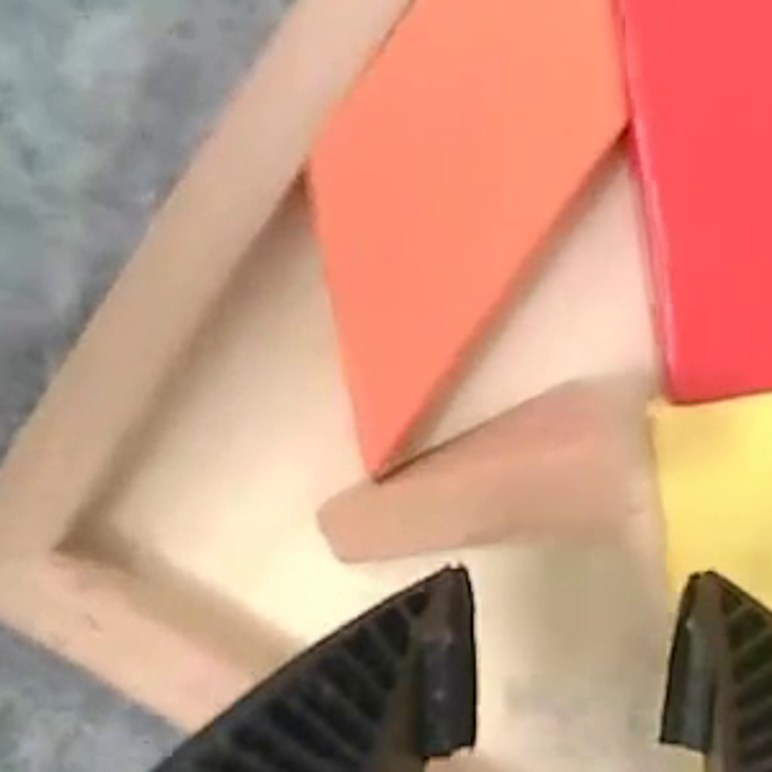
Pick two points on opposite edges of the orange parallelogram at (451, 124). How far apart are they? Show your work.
Physical span ≈ 2.6 cm
Edge pixels: (369, 68), (569, 204)
Span in pixels = sqrt((569 - 369)^2 + (204 - 68)^2) = 242 px
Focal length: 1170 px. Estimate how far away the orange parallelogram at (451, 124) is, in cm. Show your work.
Depth = focal length * physical span / span in pixels = 1170 * 2.6 / 242 = 12.6 cm
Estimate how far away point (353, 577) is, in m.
0.14
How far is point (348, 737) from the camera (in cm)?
10.2
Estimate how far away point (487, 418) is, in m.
0.14
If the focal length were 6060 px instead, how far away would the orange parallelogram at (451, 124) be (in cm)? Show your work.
Depth = focal length * physical span / span in pixels = 6060 * 2.6 / 242 = 65.1 cm
